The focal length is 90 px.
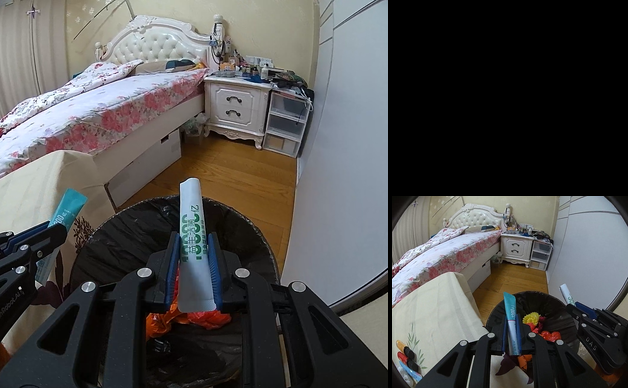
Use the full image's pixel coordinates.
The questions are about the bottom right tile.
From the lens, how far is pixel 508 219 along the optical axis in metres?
1.256

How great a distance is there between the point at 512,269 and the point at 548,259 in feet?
2.150

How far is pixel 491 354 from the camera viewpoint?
0.210 feet

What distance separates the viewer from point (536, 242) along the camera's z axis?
123.6cm

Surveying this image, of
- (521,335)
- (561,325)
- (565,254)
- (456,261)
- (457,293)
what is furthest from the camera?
(565,254)

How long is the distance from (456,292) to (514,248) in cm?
140.4

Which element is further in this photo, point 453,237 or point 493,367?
point 453,237

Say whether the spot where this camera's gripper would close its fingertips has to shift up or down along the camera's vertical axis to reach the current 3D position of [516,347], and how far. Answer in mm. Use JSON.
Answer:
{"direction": "down", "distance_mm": 23}

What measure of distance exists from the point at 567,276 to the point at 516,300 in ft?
1.966

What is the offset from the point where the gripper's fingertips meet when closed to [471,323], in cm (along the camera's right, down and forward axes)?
(-6.7, 1.2, 0.7)

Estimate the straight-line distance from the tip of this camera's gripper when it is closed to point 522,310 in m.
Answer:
0.179

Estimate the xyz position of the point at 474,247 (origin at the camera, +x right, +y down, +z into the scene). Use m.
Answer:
(-0.358, -0.468, 0.739)

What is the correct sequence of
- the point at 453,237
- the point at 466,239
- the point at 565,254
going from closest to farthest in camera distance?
the point at 565,254, the point at 466,239, the point at 453,237

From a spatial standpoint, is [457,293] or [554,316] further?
[554,316]

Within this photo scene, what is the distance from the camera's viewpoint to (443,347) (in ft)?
0.321

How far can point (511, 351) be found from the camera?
3.38 inches

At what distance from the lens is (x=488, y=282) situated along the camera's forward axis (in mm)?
1192

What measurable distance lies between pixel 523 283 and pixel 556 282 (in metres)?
0.469

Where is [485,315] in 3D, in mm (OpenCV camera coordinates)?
(-259, 196, 860)

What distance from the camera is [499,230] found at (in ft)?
4.065

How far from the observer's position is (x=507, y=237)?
122.7cm

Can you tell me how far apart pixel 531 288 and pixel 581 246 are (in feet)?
2.717

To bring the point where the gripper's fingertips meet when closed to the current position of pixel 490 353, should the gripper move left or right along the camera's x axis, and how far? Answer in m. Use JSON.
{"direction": "left", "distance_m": 0.017}

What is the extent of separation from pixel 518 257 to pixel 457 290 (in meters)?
1.438

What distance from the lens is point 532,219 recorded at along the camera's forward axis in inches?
48.32

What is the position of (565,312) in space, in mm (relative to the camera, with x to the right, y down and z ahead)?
(180, 59, 260)
